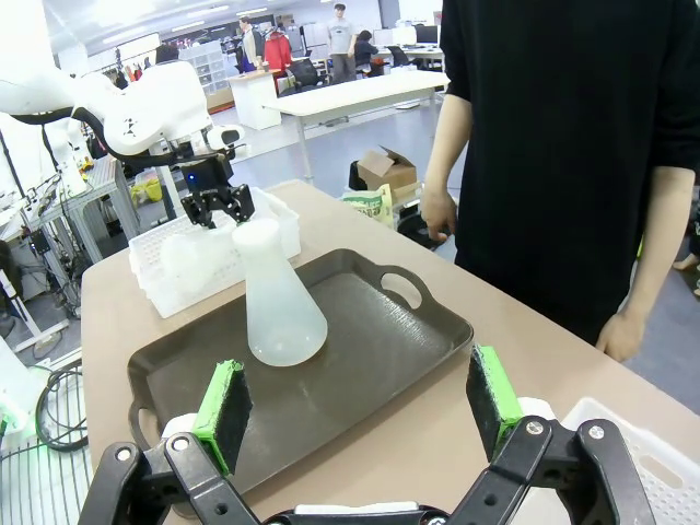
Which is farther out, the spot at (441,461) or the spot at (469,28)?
the spot at (469,28)

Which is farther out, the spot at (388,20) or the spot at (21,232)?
the spot at (388,20)

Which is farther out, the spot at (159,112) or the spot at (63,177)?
the spot at (63,177)

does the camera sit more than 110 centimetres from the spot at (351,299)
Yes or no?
no

